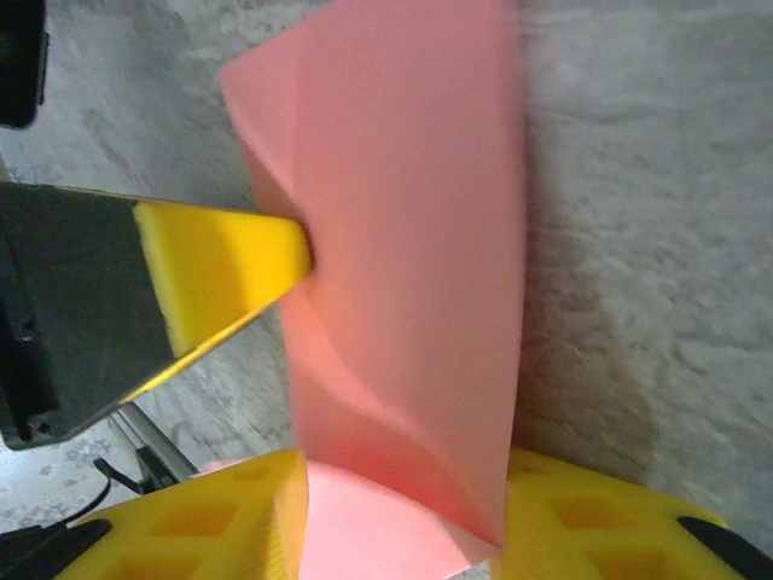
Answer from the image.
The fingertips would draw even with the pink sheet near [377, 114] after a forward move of 0.029 m.
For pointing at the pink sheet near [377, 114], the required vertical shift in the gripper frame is up.
